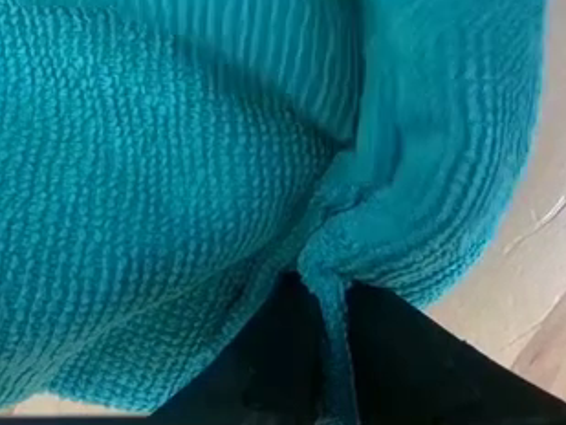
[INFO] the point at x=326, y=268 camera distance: 10 cm
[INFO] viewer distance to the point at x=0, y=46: 9 cm
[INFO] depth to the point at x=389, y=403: 7 cm
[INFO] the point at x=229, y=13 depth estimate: 9 cm
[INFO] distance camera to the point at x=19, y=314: 9 cm
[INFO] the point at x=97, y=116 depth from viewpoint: 9 cm
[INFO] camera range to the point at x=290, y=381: 7 cm
